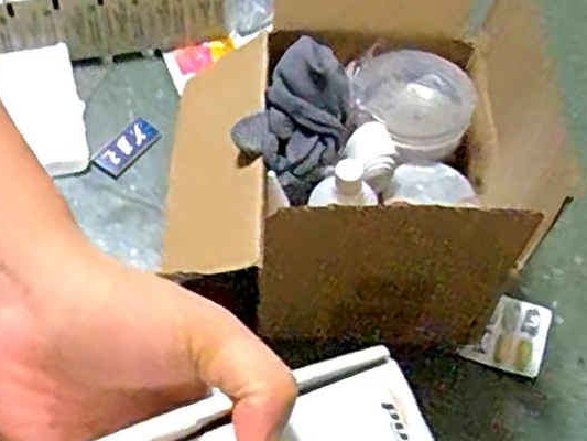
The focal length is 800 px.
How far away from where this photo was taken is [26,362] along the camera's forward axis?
0.25 m

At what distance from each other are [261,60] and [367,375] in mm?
283

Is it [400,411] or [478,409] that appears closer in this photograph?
[400,411]

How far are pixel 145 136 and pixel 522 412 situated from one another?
339 mm

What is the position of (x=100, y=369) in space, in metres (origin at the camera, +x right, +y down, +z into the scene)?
(-0.061, 0.047, 0.252)

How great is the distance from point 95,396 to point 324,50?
32.8 centimetres

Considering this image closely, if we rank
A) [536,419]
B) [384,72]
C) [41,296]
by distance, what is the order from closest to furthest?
[41,296] → [536,419] → [384,72]

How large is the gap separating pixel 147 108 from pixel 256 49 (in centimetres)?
12.5

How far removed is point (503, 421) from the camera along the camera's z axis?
53.2 centimetres

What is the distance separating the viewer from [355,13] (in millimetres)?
877

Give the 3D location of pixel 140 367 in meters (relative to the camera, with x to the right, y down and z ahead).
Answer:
(-0.049, 0.047, 0.253)

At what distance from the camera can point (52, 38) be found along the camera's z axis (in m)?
0.64

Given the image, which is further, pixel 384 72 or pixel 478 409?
pixel 384 72

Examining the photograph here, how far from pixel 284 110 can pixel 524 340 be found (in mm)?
228

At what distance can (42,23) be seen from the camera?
24.70 inches

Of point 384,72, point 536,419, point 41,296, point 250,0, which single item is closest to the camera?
point 41,296

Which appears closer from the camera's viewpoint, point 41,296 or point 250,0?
point 41,296

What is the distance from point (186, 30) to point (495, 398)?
372mm

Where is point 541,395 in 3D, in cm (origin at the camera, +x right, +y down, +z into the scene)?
(16.5, 11.6, 53.9)

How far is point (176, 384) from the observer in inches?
9.99

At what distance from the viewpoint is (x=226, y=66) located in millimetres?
565

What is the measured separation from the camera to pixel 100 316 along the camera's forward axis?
0.25 m

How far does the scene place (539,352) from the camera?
0.55 m
